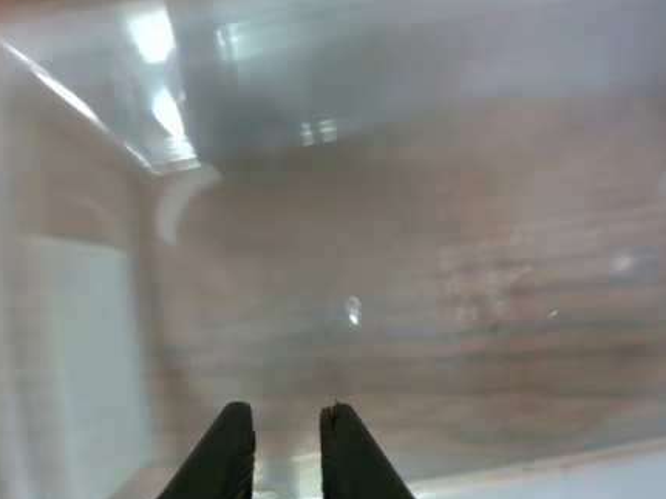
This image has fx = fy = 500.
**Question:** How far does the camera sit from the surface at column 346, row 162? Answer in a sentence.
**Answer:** Relative to the camera, the surface at column 346, row 162 sits at a depth of 233 mm.

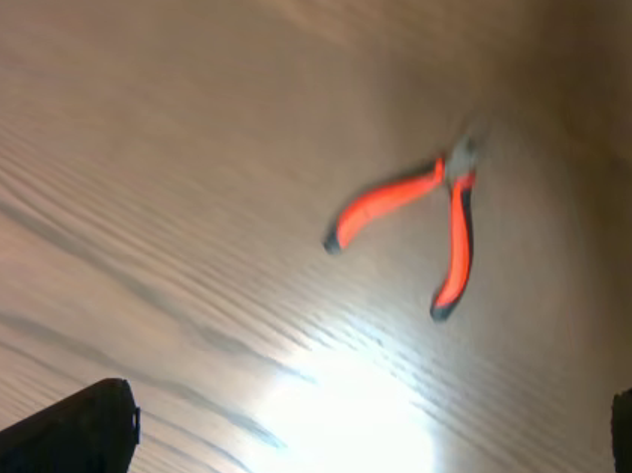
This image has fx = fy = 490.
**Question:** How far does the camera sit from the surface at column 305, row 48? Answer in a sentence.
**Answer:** Relative to the camera, the surface at column 305, row 48 sits at a depth of 292 mm.

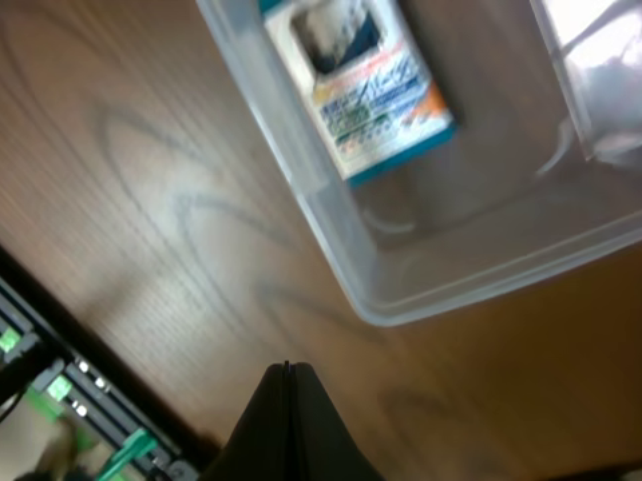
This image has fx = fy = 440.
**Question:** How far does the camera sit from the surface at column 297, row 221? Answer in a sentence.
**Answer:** Relative to the camera, the surface at column 297, row 221 sits at a depth of 337 mm.

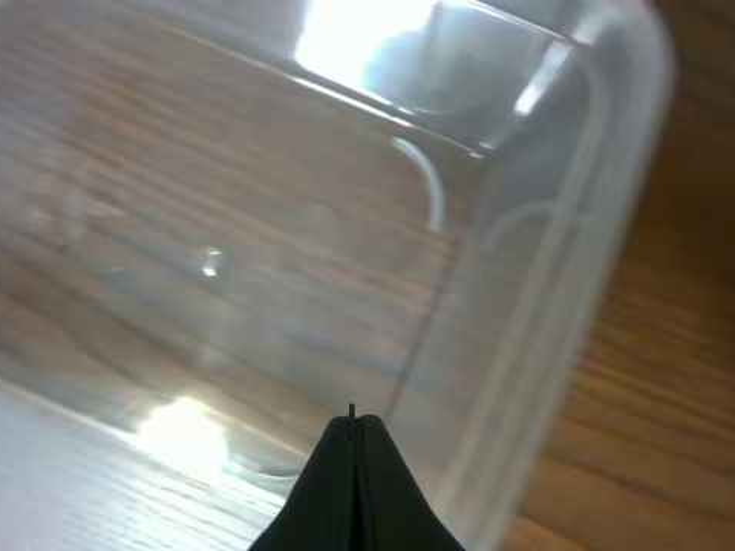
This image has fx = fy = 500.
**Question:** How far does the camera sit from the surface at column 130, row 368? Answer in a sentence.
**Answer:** Relative to the camera, the surface at column 130, row 368 sits at a depth of 195 mm.

